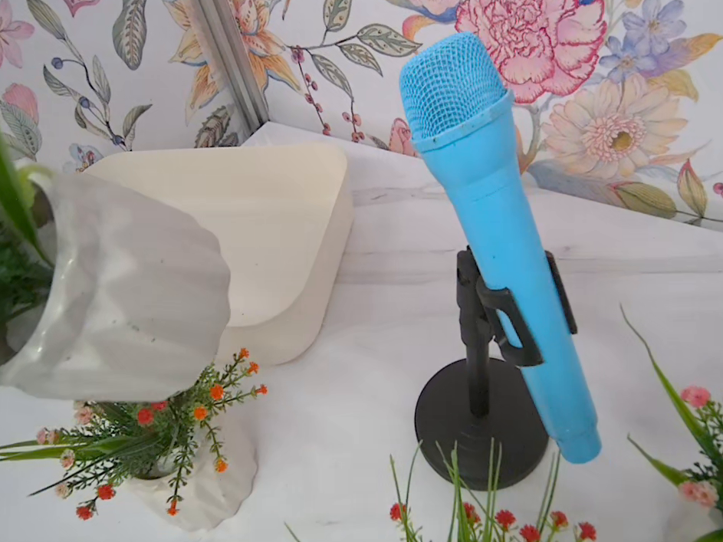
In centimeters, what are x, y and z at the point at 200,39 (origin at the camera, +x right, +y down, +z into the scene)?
(-22.0, -29.4, 75.4)

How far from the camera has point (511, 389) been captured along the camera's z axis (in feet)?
1.419

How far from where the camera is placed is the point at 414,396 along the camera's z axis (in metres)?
0.463

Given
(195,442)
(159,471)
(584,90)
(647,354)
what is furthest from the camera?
(584,90)

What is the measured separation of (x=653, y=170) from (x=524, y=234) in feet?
1.189

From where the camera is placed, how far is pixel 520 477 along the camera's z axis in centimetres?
38.1

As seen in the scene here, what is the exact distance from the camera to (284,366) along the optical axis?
518 mm

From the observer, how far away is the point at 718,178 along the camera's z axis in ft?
1.611

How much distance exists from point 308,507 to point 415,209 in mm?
352

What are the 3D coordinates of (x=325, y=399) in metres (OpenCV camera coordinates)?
(-0.034, 0.114, 0.482)

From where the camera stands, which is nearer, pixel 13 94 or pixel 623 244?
pixel 623 244

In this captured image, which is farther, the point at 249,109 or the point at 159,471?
the point at 249,109

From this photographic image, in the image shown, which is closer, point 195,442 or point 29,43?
point 195,442

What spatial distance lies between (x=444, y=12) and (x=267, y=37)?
28.1 centimetres

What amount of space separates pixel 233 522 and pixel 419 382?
0.197m

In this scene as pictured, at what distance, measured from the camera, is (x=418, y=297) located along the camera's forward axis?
1.779ft

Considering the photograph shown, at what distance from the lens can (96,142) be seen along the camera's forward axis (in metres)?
0.679

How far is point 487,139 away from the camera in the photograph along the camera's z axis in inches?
8.87

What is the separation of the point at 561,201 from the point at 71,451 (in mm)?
522

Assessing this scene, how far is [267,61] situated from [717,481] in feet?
2.340

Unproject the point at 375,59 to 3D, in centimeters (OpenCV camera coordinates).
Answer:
(1.9, -23.7, 65.1)

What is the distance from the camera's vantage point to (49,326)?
19.1cm

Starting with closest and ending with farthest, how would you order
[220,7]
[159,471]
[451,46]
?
[451,46] → [159,471] → [220,7]
